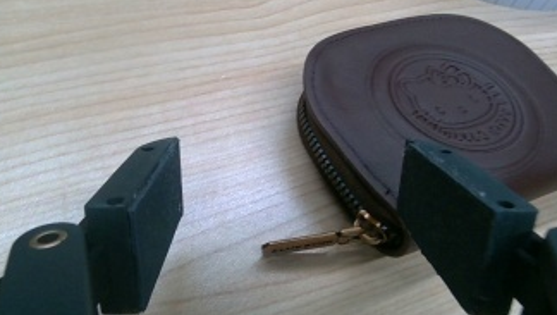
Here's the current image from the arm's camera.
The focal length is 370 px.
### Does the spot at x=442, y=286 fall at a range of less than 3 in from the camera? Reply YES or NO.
NO

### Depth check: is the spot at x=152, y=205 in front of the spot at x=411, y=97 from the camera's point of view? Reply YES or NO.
YES

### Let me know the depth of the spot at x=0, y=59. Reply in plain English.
Looks like 5.8 in.

